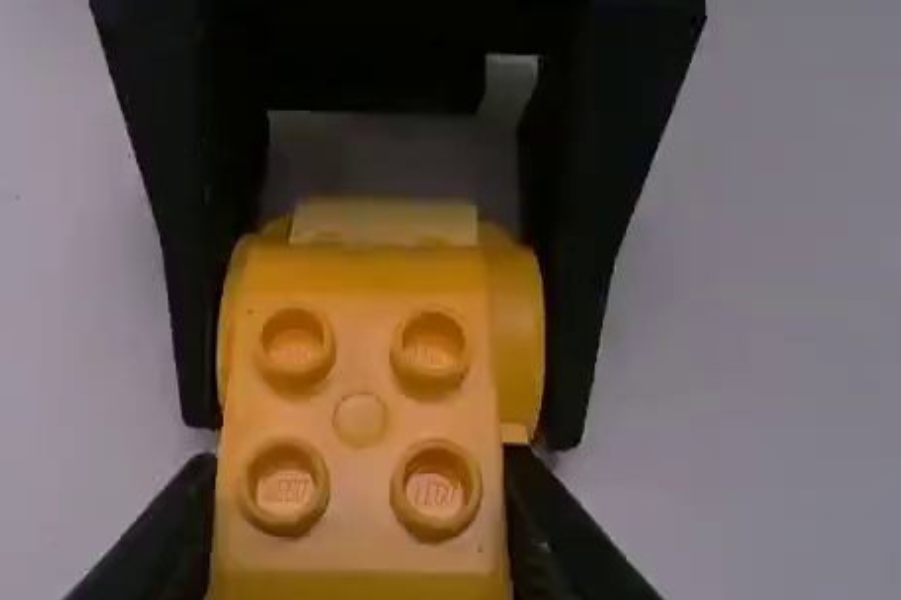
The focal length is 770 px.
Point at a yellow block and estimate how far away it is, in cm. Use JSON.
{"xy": [384, 328], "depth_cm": 9.3}
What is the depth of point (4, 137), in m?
0.197
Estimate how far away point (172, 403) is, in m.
0.155
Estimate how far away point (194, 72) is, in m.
0.125
